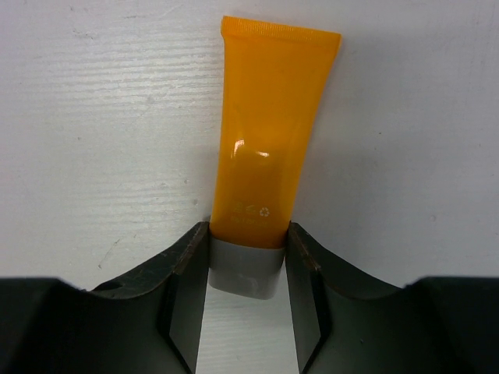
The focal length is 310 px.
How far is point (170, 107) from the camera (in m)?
0.132
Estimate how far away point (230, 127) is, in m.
0.123
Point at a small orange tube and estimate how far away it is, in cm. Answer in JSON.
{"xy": [277, 64], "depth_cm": 11.6}
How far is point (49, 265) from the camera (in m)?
0.158
